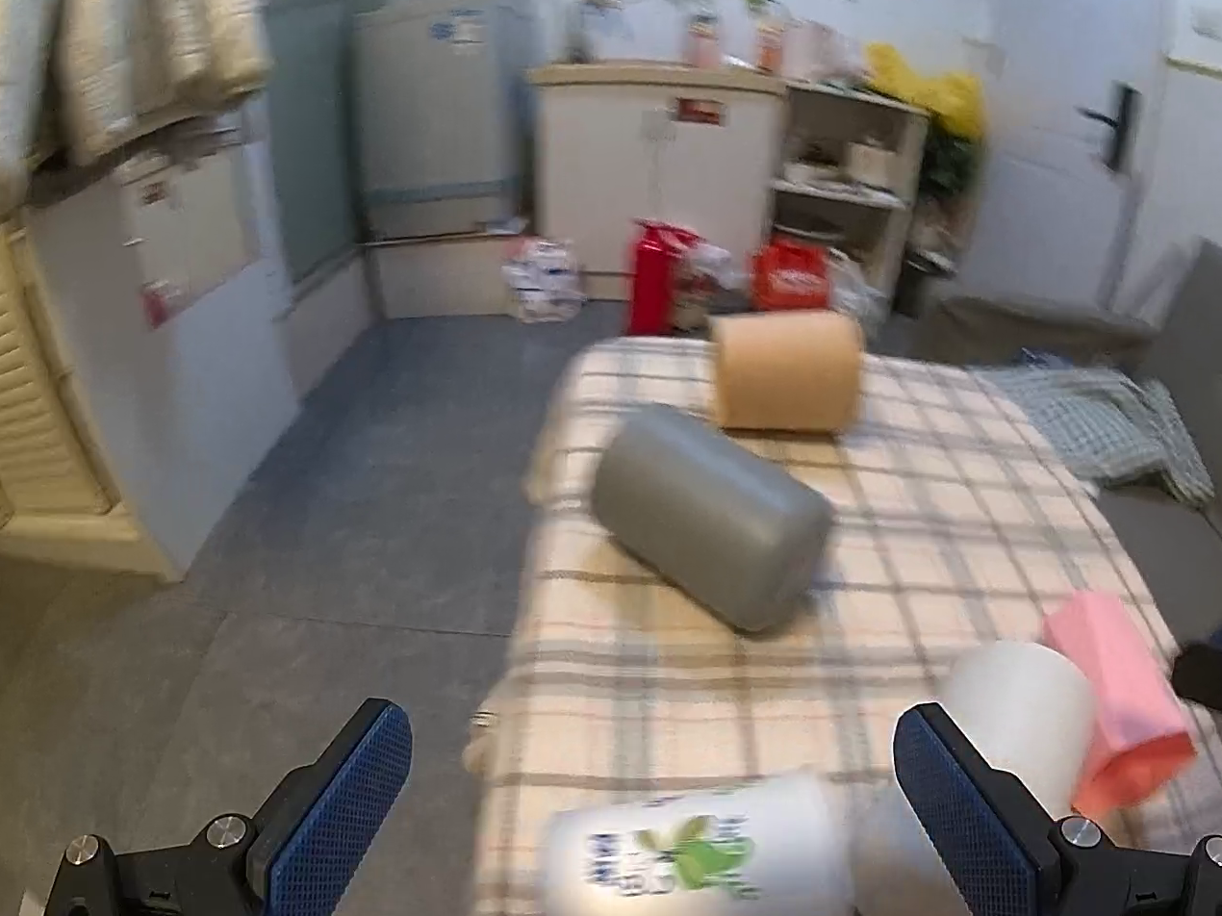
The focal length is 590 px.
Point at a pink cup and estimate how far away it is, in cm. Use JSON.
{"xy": [1121, 708], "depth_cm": 17.6}
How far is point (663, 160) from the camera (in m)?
1.536
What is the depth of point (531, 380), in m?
1.461
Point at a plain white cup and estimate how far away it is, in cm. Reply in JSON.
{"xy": [1020, 717], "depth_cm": 15.4}
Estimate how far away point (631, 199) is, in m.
1.626
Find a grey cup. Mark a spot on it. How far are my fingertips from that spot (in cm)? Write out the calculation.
Where the fingertips would meet: pixel (648, 692), depth: about 13.1 cm
Grey cup: pixel (712, 514), depth: about 24.3 cm
Forward = object depth - fingertip depth = 24.3 - 13.1 = 11.2 cm
Right of the fingertips: about 2.6 cm
Down from the fingertips: about -4.5 cm
Straight-line distance = sqrt(forward^2 + right^2 + down^2) = sqrt(11.2^2 + 2.6^2 + (-4.5)^2) = 12.3 cm
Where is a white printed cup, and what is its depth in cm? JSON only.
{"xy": [691, 881], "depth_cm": 13.9}
